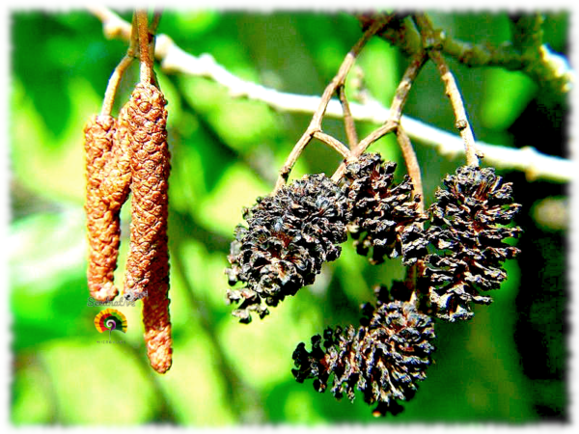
<question>Say the depth of the alder branch @ 360,111. I need it in cm.</question>
<answer>The picture puts the alder branch @ 360,111 at a depth of 10.6cm.</answer>
<question>Say the depth of the spot at pixel 266,75. I need it in cm.</question>
<answer>The picture puts the spot at pixel 266,75 at a depth of 14.6cm.</answer>
<question>Say the depth of the spot at pixel 463,283. I need it in cm.</question>
<answer>The picture puts the spot at pixel 463,283 at a depth of 7.5cm.</answer>
